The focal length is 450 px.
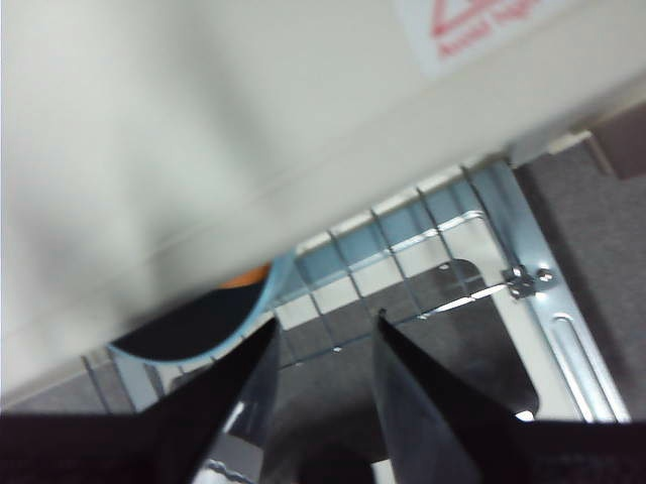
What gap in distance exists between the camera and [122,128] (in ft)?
0.32

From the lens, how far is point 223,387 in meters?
0.09

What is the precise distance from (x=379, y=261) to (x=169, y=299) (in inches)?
6.74

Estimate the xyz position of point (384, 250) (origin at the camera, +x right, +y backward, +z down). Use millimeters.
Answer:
(30, -254, 6)

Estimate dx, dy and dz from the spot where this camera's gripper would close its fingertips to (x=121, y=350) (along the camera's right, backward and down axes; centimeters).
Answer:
(-8.9, -6.2, 2.1)

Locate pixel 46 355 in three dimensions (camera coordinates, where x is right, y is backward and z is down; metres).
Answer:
(-0.073, -0.117, 0.030)

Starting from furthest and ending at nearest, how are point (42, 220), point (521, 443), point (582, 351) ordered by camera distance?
point (582, 351)
point (42, 220)
point (521, 443)

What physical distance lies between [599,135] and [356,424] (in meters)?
0.25

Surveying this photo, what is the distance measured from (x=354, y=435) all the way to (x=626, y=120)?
26.3cm

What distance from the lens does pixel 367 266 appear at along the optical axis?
0.27m

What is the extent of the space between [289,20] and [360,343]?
25.0 centimetres

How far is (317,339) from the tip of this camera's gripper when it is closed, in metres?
0.19

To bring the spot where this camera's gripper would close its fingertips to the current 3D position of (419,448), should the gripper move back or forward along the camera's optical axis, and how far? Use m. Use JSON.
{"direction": "back", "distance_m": 0.040}

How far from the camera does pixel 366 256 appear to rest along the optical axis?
261 mm

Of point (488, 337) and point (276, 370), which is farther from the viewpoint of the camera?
point (488, 337)

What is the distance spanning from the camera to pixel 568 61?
0.07 m

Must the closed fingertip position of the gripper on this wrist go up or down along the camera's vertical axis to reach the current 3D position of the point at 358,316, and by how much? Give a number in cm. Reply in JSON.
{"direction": "down", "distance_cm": 2.5}

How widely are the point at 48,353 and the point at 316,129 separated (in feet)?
0.30

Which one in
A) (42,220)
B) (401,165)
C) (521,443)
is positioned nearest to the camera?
(521,443)

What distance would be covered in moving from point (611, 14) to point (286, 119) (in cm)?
5.3

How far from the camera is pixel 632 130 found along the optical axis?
0.356 ft

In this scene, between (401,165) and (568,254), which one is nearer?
(401,165)

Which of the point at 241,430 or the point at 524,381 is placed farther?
the point at 524,381

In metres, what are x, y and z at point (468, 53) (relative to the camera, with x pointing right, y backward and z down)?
(0.021, -0.071, -0.029)

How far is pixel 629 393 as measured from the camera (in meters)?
0.25

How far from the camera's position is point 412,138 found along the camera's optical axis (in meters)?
0.08

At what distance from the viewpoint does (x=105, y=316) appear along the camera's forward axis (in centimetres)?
10.8
